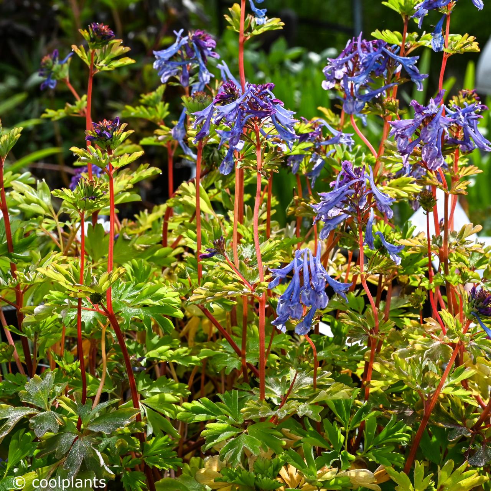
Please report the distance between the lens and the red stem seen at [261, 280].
Around 0.700 m.
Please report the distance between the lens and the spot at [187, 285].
Around 0.790 m.
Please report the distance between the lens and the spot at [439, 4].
Around 0.768 m.
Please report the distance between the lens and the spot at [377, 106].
Around 0.824 m.
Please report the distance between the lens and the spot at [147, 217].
Around 0.955 m.
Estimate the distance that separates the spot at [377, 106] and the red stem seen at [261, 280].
Around 0.228 m.
